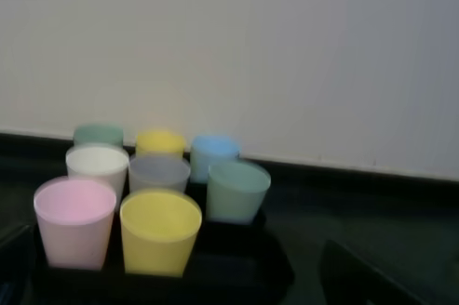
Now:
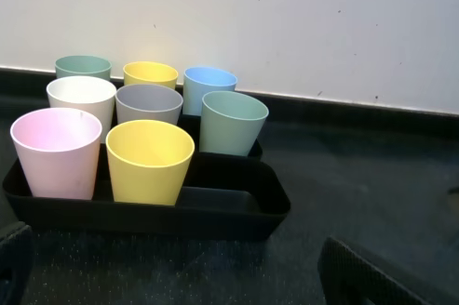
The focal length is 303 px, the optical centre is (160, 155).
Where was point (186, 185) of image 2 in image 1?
[193, 254]
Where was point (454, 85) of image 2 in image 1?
[447, 152]
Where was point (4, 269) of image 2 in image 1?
on the gripper
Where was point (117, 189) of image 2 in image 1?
[129, 260]
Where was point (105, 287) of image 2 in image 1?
out of view
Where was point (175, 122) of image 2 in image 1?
[183, 190]
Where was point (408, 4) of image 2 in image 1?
[393, 82]
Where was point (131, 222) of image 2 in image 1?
[141, 292]
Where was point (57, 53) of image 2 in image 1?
[74, 122]
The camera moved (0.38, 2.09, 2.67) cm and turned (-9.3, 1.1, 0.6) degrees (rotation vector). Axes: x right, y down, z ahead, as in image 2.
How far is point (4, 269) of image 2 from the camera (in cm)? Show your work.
In image 1: it moves with the camera, so can't triangulate
Estimated depth ≈ 8.8 cm
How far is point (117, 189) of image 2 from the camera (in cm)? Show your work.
In image 1: (129, 260)
Lens distortion: small
Corrected for the turn = (129, 260) rotated by (9.3, -1.1, -0.6) degrees = (125, 208)
Disparity in y = 208 − 189 = 19 px
Pixels from centre = 208 − 155 = 53 px
Depth = (focal length × move down − pixels from centre × move ahead) ÷ disparity = (303 × 2.09 − 53 × 2.67) ÷ 19 = (633.27 − 141.51) ÷ 19 = 491.76 ÷ 19 = 25.9 cm
